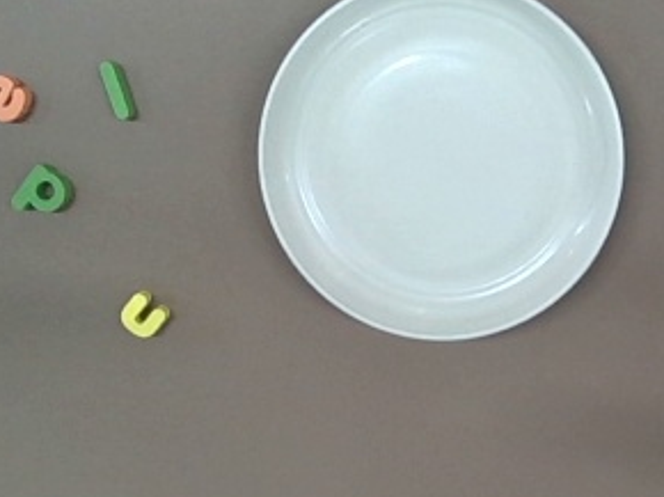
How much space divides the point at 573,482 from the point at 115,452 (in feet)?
0.967

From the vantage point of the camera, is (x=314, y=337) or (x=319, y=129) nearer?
(x=319, y=129)

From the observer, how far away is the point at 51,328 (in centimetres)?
57.9

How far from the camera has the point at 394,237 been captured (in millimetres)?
517

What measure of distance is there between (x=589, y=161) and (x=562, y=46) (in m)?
0.063

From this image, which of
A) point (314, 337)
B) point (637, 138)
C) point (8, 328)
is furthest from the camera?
point (8, 328)

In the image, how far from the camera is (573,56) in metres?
0.459

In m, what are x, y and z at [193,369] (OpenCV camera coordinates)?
(-0.085, 0.076, 0.566)

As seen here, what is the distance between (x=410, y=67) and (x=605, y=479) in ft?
0.904

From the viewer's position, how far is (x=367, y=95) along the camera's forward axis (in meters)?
0.502

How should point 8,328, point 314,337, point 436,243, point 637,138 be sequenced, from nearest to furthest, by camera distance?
point 637,138 < point 436,243 < point 314,337 < point 8,328

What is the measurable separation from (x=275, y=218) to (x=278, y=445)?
0.154 m

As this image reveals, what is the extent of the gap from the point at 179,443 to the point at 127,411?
0.039 m

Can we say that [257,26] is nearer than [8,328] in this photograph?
Yes

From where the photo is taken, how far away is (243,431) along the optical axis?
56.9 centimetres

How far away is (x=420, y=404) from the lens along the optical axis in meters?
0.542

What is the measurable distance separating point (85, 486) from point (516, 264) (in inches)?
12.59

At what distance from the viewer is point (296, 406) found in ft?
1.833

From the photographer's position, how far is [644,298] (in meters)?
0.498

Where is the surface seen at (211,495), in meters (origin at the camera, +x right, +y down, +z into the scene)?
(-0.077, 0.162, 0.585)

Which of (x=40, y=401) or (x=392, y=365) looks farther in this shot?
(x=40, y=401)

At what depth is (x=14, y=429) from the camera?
1.972 ft

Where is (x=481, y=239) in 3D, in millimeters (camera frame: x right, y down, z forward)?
(87, -5, 507)
